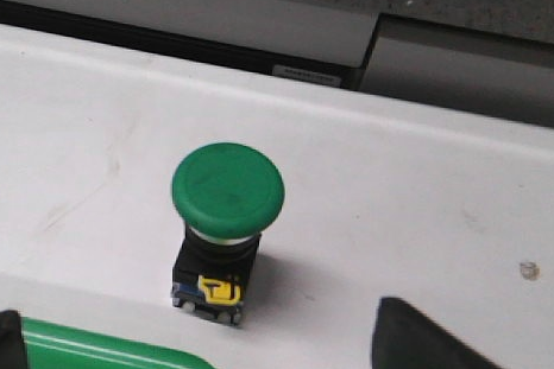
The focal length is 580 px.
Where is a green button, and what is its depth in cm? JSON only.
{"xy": [226, 184], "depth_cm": 19.3}
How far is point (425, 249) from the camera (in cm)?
27.0
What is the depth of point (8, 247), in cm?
26.3
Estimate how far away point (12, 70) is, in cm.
33.2
